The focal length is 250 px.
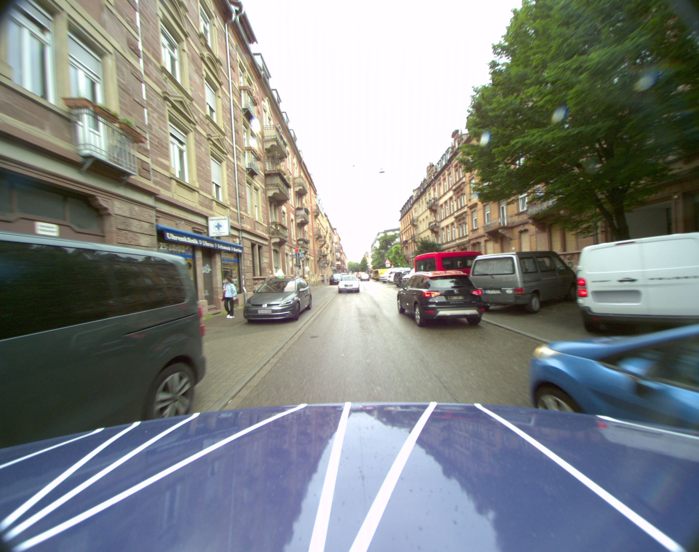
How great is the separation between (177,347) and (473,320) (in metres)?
6.14

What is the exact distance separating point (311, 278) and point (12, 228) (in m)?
30.3

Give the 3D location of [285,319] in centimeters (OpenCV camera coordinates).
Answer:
(-201, 138, 799)

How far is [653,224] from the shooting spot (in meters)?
14.0

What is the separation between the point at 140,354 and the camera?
2.21m

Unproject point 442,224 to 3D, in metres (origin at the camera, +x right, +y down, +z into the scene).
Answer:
(14.52, -8.01, 39.42)

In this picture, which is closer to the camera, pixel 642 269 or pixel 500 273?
pixel 642 269

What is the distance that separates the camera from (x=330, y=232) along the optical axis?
69276mm

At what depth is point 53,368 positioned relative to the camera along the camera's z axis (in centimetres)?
158

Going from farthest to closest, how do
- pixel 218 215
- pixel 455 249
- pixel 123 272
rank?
1. pixel 455 249
2. pixel 218 215
3. pixel 123 272

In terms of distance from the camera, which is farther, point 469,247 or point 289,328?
point 469,247

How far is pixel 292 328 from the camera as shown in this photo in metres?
8.00

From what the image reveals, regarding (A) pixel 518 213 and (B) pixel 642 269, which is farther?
(A) pixel 518 213

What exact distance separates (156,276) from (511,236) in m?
25.6

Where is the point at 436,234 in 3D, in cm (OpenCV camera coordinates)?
(1459, -694, 4203)

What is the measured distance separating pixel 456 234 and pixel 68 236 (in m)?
35.2

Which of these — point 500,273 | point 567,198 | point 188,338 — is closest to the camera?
point 188,338

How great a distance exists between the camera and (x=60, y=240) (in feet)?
17.1

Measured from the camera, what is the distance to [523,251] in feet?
69.7

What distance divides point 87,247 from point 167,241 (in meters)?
2.22

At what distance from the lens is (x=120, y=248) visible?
6.27 m

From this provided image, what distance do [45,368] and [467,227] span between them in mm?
34007

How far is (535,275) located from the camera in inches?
318
